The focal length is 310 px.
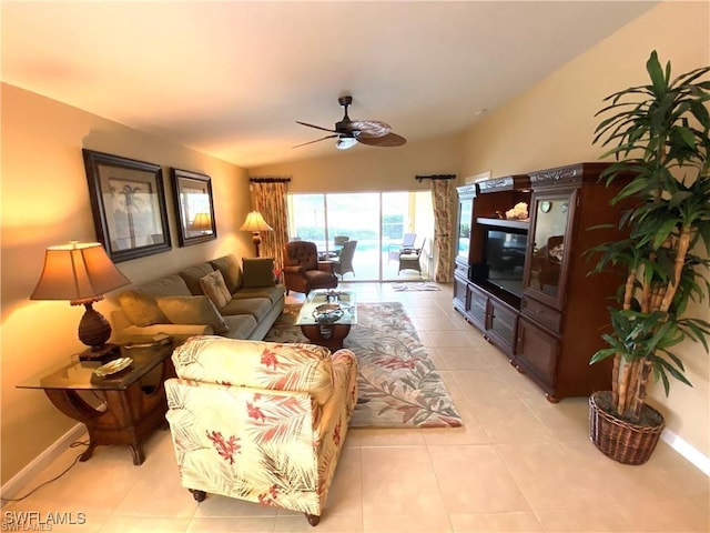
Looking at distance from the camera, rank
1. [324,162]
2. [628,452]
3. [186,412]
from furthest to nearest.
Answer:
[324,162] > [628,452] > [186,412]

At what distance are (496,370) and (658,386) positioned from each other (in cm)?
117

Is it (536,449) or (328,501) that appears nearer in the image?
(328,501)

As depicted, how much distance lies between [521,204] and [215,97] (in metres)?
3.23

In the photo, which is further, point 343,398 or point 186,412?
point 343,398

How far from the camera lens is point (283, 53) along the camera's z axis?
6.89ft

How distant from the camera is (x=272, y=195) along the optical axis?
6.30 metres

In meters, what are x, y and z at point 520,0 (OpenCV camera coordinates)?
(1.03, -1.65, 1.94)

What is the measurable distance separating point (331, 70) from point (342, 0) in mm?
831

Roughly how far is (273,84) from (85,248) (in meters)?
1.82

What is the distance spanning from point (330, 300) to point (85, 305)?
2.47 metres

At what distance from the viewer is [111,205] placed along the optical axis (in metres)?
2.67

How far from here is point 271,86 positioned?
2.59 metres

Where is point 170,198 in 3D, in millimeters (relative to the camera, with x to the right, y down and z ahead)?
(-2177, -804, 3676)

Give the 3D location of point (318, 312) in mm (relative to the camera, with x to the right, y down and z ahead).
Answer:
(-409, 522, 3537)

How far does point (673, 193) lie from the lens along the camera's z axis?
1.62 m

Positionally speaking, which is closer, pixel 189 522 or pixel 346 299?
pixel 189 522

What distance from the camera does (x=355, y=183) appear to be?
6.38 m

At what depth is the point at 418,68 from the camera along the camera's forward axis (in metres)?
2.73

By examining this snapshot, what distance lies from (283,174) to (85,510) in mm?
5627

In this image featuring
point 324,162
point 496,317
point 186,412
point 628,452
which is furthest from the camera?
point 324,162

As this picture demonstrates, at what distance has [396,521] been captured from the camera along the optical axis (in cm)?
163

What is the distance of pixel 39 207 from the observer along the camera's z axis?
2039mm
